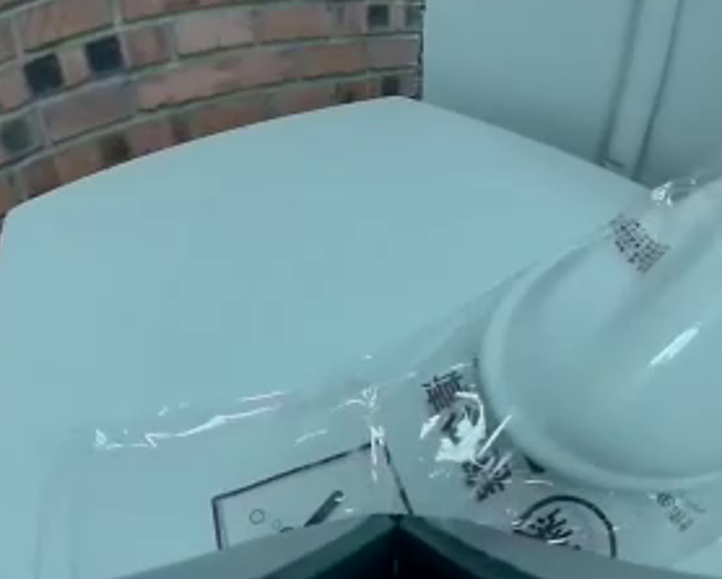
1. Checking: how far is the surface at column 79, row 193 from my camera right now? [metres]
0.390
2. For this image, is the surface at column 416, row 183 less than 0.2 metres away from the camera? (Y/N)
N
